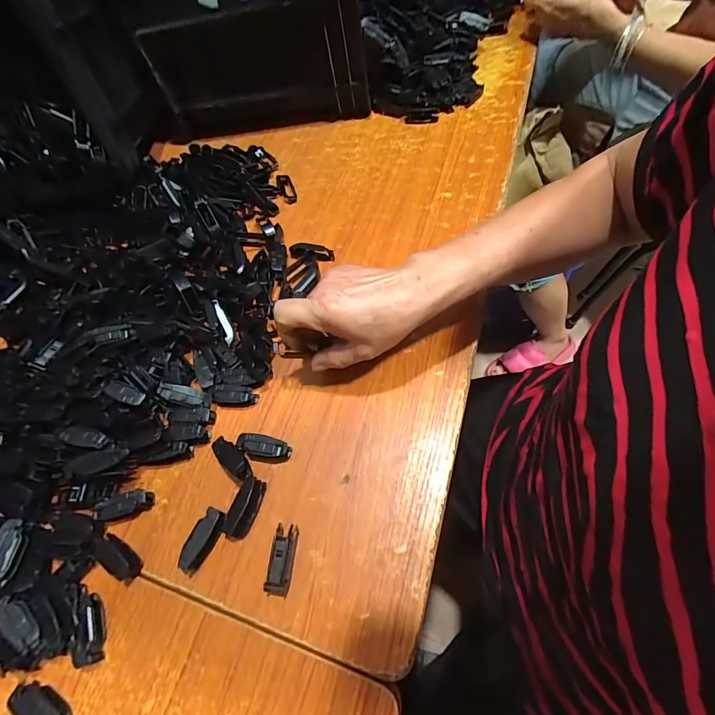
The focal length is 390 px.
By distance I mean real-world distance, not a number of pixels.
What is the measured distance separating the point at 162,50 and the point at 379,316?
1.683ft

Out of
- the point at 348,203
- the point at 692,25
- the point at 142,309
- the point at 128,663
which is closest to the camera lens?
the point at 128,663

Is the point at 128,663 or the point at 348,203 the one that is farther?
the point at 348,203

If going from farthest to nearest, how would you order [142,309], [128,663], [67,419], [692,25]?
[692,25], [142,309], [67,419], [128,663]

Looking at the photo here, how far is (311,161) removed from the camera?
22.24 inches

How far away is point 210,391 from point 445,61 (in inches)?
22.77

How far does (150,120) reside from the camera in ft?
2.004

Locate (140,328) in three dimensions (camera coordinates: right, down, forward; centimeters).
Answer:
(-22.5, -3.0, 40.4)

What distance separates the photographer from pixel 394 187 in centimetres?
50.9

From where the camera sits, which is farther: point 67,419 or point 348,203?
point 348,203

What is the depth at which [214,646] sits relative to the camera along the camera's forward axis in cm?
29.6

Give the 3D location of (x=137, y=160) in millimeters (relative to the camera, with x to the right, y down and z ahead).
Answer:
(-295, -264, 523)

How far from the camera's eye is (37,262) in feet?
1.532

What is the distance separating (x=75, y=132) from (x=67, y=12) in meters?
0.164

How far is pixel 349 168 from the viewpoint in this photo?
54.5cm

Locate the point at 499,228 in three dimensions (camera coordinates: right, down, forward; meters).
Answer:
(0.120, -0.109, 0.330)

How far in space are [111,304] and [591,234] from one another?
488mm

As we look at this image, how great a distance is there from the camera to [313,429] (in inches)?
14.59

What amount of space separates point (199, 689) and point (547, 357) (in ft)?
2.977

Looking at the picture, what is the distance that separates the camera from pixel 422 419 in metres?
0.359

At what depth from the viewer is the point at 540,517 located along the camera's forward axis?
32.3cm

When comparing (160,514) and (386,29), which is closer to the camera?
(160,514)

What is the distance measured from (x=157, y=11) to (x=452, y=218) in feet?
1.941
